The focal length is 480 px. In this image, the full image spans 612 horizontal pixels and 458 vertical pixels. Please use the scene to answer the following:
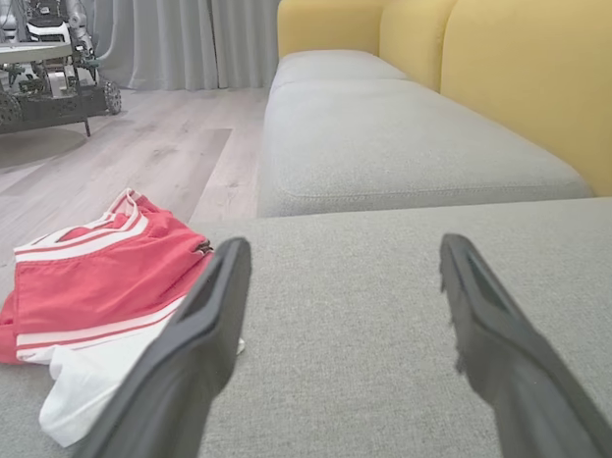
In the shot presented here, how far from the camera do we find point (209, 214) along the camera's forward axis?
152.7 cm

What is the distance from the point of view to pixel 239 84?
3700 millimetres

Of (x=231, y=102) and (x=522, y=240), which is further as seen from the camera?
(x=231, y=102)

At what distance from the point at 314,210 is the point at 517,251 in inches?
13.98

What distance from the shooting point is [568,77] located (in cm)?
85.9

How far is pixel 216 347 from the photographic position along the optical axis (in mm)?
81

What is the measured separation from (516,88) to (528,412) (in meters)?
1.161

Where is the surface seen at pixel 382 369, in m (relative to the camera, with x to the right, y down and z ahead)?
(0.052, 0.095, 0.337)

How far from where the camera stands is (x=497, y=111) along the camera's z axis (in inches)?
46.37

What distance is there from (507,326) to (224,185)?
5.631 feet

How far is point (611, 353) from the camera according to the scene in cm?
33.1

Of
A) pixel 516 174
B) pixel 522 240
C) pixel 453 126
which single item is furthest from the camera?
pixel 453 126

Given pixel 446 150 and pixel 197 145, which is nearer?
pixel 446 150

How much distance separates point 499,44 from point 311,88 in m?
0.571

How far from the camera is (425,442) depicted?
0.288 meters

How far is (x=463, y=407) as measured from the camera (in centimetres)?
30.4

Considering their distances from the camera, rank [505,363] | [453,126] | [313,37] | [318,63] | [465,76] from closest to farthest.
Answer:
[505,363]
[453,126]
[465,76]
[318,63]
[313,37]

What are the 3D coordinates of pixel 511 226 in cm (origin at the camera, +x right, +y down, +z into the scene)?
(22.3, -0.3, 51.5)

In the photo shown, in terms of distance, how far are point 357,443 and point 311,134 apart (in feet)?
2.499

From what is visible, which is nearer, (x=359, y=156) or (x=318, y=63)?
(x=359, y=156)

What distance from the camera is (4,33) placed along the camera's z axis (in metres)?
2.494

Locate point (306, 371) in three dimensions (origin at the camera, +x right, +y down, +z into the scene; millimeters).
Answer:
(0, 96, 341)

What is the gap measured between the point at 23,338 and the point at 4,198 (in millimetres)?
1614
